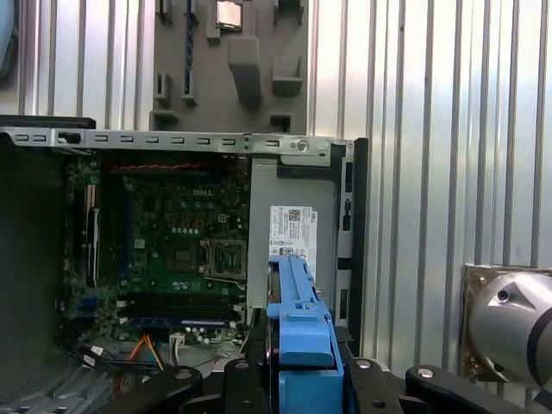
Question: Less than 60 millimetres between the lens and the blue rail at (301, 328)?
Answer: No.

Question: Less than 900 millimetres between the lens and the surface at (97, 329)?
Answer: Yes.

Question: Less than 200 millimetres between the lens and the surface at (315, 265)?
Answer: No.

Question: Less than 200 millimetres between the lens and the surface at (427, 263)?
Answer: No.

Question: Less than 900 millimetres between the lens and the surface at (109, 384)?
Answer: Yes.

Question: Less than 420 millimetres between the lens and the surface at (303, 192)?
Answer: Yes.

